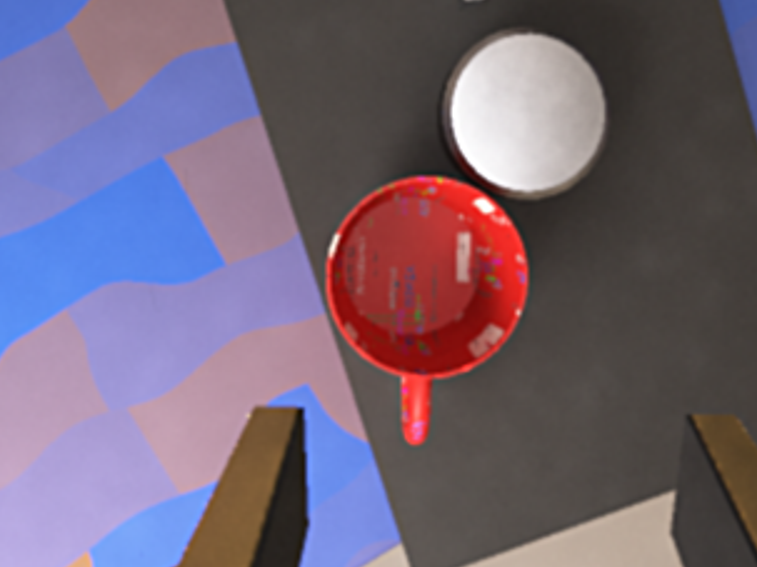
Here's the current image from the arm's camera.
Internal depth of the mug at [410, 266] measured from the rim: 7.6 cm
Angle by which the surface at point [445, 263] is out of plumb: 90°
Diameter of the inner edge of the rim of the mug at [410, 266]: 8.7 cm
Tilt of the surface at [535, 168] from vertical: 90°
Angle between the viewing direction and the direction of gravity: 6°
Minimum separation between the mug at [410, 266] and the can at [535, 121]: 1.2 cm
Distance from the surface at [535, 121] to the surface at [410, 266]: 10.0 cm
